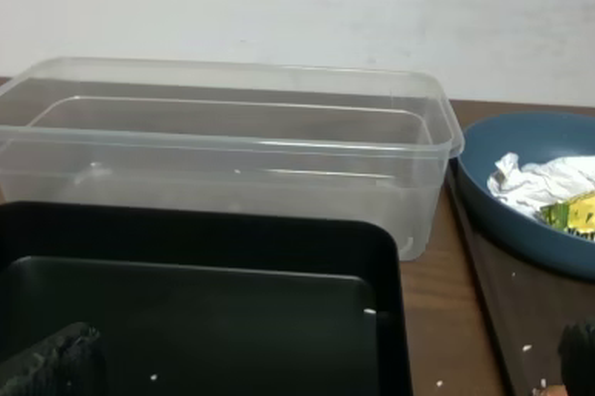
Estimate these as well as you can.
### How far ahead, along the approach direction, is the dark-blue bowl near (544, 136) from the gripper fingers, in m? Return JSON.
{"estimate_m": 0.367}

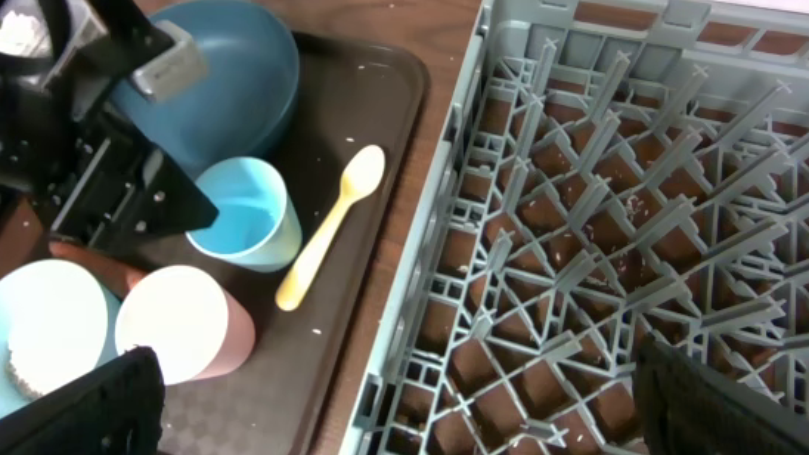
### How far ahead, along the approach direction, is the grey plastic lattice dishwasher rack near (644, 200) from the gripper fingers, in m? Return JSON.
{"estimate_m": 0.291}

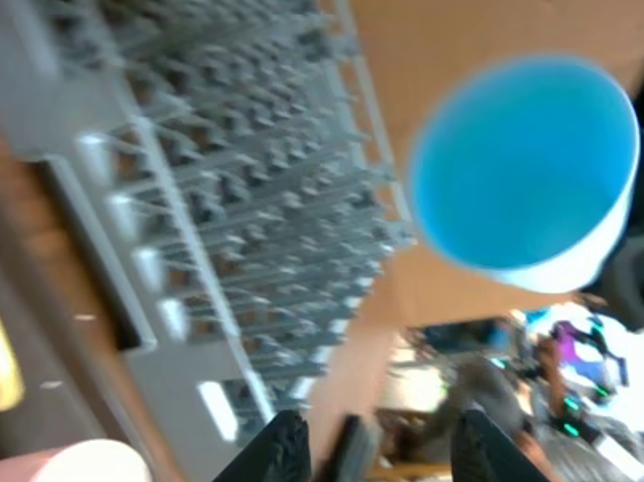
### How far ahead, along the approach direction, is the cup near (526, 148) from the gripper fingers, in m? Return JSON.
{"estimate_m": 0.132}

